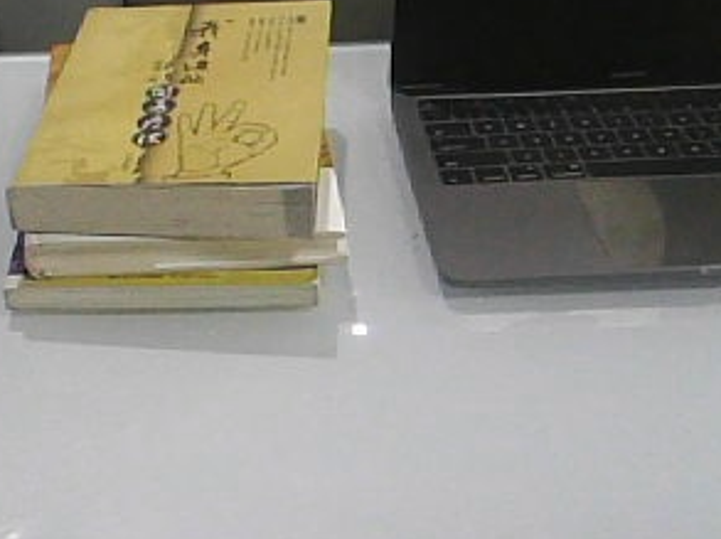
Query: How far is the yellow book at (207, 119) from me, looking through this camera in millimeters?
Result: Approximately 603 millimetres.
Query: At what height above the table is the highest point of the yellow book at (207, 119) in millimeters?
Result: Approximately 70 millimetres.
